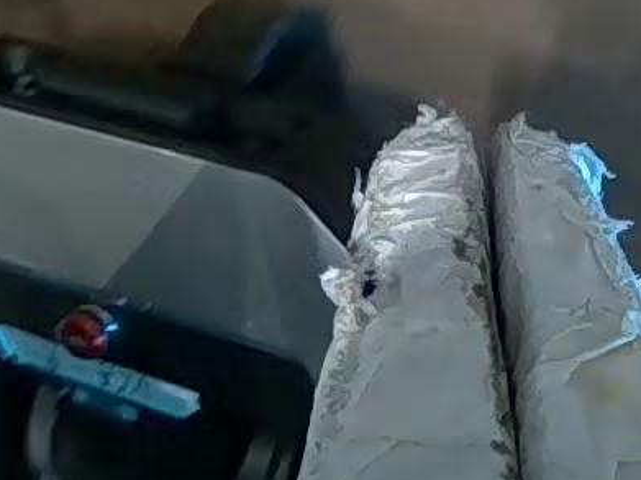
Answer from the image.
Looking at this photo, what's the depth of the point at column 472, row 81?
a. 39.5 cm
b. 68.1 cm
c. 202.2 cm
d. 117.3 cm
b. 68.1 cm
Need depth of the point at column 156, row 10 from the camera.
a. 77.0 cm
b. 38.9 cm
a. 77.0 cm
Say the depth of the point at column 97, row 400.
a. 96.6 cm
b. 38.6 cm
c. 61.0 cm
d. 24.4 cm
c. 61.0 cm
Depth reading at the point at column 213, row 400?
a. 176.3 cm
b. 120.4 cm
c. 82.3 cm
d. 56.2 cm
d. 56.2 cm
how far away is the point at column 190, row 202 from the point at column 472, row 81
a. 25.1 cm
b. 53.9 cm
a. 25.1 cm
